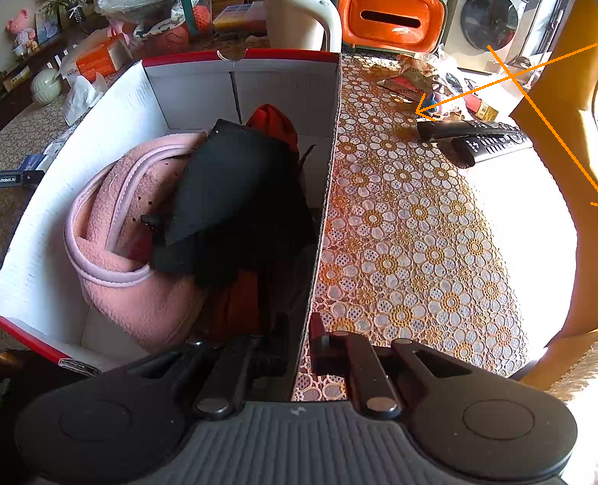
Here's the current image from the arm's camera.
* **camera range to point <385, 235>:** 25.1 centimetres.
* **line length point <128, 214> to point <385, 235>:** 20.6 centimetres.
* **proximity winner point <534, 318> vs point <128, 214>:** Point <128, 214>.
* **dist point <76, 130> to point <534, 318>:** 45.8 centimetres.
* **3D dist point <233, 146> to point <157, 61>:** 16.9 centimetres.
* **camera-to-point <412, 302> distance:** 22.3 centimetres.
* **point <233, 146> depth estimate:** 17.3 centimetres.
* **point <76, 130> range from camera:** 17.3 centimetres.
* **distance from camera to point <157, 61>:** 22.5 centimetres.
